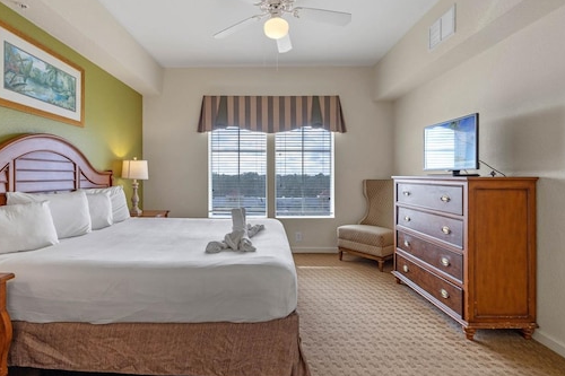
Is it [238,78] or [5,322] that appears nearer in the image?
[5,322]

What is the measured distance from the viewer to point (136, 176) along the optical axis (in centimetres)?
380

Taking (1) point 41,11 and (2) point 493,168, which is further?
(2) point 493,168

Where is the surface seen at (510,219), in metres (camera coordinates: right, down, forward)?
(1.66, 0.23, 2.39)

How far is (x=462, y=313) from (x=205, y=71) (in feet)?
14.0

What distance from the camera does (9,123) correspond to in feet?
7.12

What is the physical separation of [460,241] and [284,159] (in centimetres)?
284

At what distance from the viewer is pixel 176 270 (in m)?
1.65

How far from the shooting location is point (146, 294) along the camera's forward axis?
162cm

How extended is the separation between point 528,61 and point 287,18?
213 centimetres

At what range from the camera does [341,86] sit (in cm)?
472

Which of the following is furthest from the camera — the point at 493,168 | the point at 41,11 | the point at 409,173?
the point at 409,173

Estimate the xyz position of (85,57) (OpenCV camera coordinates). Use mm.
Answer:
(-2106, -1398, 3068)

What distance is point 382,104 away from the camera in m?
4.82

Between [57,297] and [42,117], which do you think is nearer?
[57,297]

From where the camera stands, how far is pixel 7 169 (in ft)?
6.91

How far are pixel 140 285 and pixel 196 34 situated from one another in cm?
298

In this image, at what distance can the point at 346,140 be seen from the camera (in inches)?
189

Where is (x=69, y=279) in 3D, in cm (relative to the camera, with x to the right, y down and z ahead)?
(-115, 49, 159)

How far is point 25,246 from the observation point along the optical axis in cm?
185

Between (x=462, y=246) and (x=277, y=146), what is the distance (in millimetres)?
2977

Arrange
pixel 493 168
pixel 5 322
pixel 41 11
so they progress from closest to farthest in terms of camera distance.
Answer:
pixel 5 322
pixel 41 11
pixel 493 168

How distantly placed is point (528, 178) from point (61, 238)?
3.54 m
